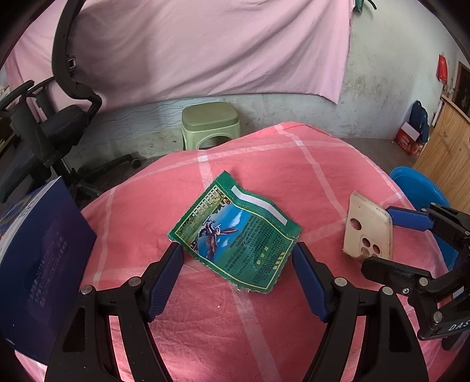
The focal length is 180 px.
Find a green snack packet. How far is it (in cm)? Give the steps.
Position in the image: (235, 231)
Endpoints: (194, 202), (283, 265)
Span in pixels = √((283 - 194)² + (265 - 202)²) = 109 px
Physical span ≈ 7.0 cm
Distance from the camera = focal length · physical span / span in pixels = 180 · 7.0 / 109 = 11.6 cm
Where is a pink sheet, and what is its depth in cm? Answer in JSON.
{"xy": [214, 332], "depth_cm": 7.5}
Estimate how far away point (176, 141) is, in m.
0.915
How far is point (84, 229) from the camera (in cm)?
11.3
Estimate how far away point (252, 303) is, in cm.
8.8
